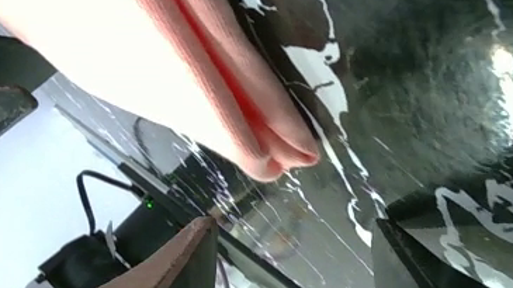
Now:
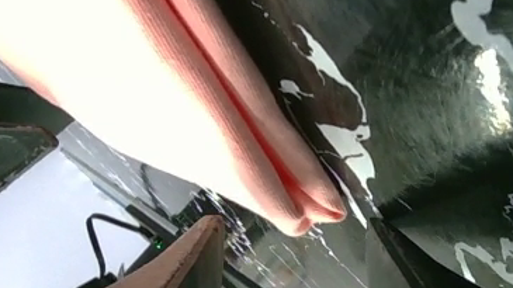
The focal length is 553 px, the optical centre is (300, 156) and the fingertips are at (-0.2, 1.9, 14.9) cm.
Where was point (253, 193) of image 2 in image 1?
[222, 134]
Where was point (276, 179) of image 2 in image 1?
[240, 116]
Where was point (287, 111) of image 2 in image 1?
[251, 33]
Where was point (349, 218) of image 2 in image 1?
[323, 163]
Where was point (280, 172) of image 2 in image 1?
[243, 104]
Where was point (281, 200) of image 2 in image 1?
[246, 138]
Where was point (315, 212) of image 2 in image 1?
[284, 154]
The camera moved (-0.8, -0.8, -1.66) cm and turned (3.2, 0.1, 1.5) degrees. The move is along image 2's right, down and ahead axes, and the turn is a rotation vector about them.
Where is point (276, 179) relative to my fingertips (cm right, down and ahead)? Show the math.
In image 1: (240, 116)
Lens distortion: small
With the camera's turn undone = (240, 116) rotated by (-3.2, -0.1, -1.5) degrees = (239, 149)
Parallax in x = 239 - 276 = -37 px
Pixels from centre = 239 - 300 = -61 px
Depth = (focal length * move right - pixels from centre * move ahead) / parallax = (553 * (-0.8) - (-61) * (-1.66)) / (-37) = (-442.4 - 101.26) / (-37) = -543.66 / (-37) = 14.7 cm
Right of the camera = (x - centre x) * depth / focal length = (276 - 300) * 14.7 / 553 = -0.6 cm
Down from the camera = (y - centre y) * depth / focal length = (179 - 156) * 14.7 / 553 = 0.6 cm
From the fingertips = (right, down, depth) - fingertips = (-0.6, 0.6, 14.7) - (-0.2, 1.9, 14.9) = (-0.4, -1.3, -0.2) cm
Would closing now pinch that exact spot? maybe
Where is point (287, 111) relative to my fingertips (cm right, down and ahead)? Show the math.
In image 1: (251, 33)
Lens distortion: small
With the camera's turn undone = (251, 33) rotated by (-3.2, -0.1, -1.5) degrees = (248, 66)
Parallax in y = 66 - 111 = -45 px
Pixels from centre = 66 - 156 = -90 px
Depth = (focal length * move down - pixels from centre * move ahead) / parallax = (553 * (-0.8) - (-90) * (-1.66)) / (-45) = (-442.4 - 149.4) / (-45) = -591.8 / (-45) = 13.2 cm
Right of the camera = (x - centre x) * depth / focal length = (287 - 300) * 13.2 / 553 = -0.3 cm
Down from the camera = (y - centre y) * depth / focal length = (111 - 156) * 13.2 / 553 = -1.1 cm
From the fingertips = (right, down, depth) - fingertips = (-0.3, -1.1, 13.2) - (-0.2, 1.9, 14.9) = (-0.1, -3.0, -1.7) cm
Would closing now pinch that exact spot? no
